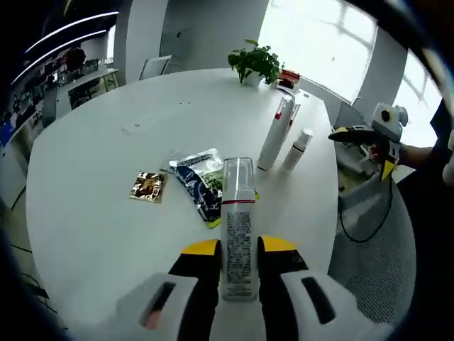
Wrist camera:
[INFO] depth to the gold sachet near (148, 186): 10.0 inches
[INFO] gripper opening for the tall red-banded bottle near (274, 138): 1.3 inches
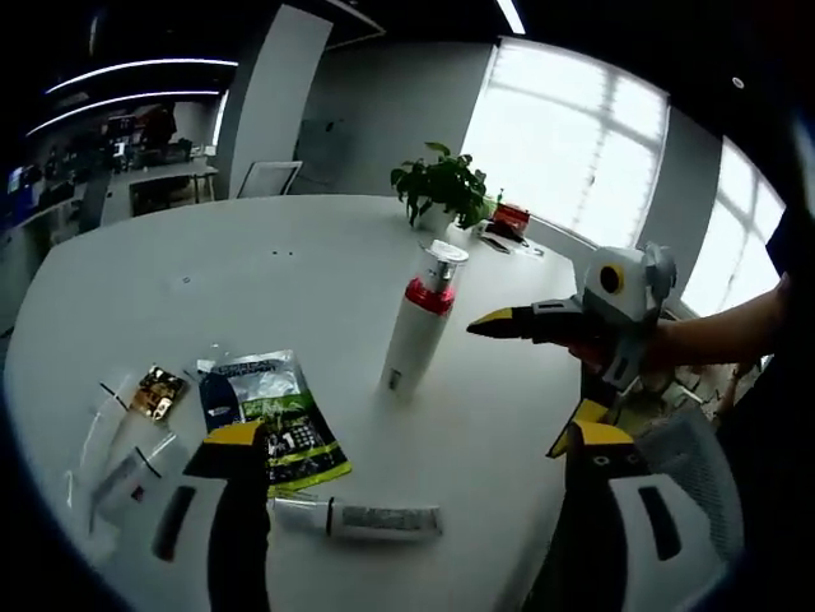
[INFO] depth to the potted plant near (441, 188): 34.0 inches
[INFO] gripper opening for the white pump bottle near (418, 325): 1.6 inches
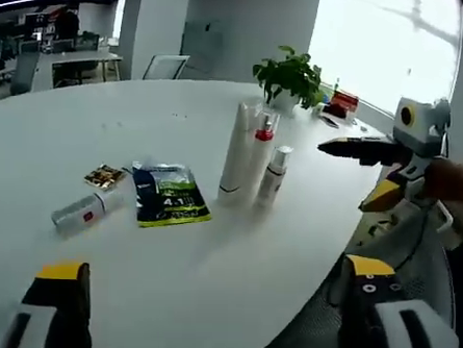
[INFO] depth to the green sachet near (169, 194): 14.8 inches
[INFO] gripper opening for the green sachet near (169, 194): 4.5 inches
